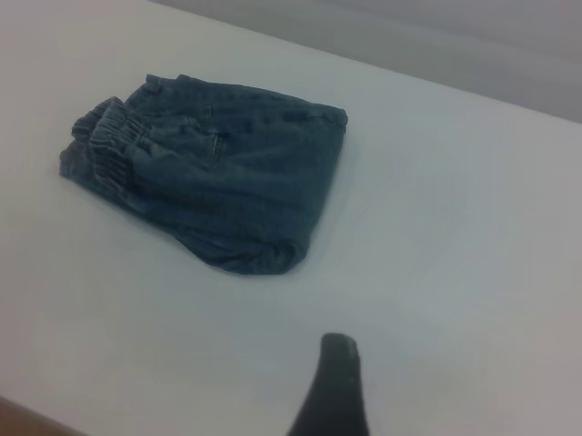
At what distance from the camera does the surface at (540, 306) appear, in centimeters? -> Depth: 53.9 centimeters.
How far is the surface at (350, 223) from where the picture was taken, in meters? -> Depth: 0.594 meters.
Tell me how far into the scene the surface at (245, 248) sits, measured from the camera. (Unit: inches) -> The surface at (245, 248) sits about 20.6 inches away.
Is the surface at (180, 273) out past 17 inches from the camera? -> Yes.
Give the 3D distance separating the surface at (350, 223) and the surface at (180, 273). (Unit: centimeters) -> It comes to 18.6 centimeters.
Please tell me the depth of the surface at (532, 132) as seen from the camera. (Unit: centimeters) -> It's 70.8 centimeters away.
